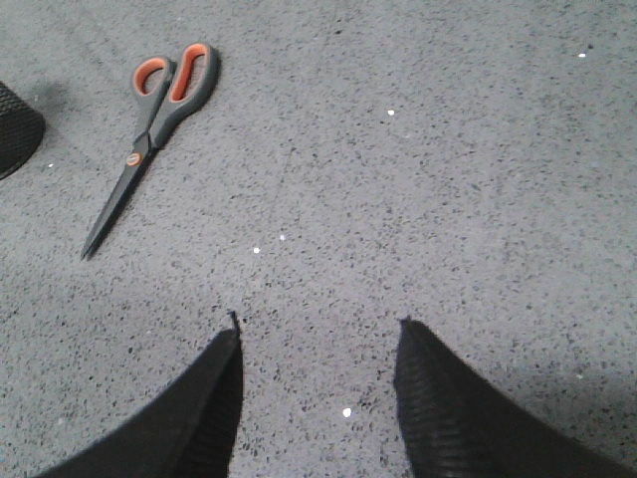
**Question:** What is the remaining forward travel for the fingers to reach the scissors?
**Answer:** 11.6 inches.

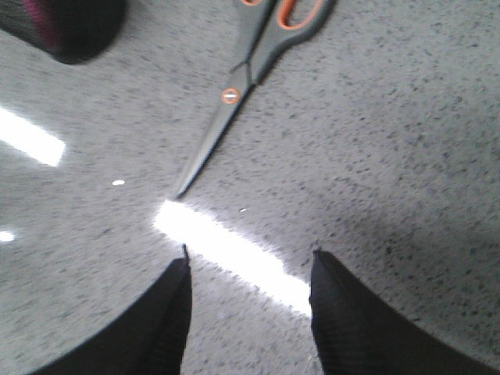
**Question:** What is the remaining forward travel for the fingers to reach the scissors?
**Answer:** 6.8 inches.

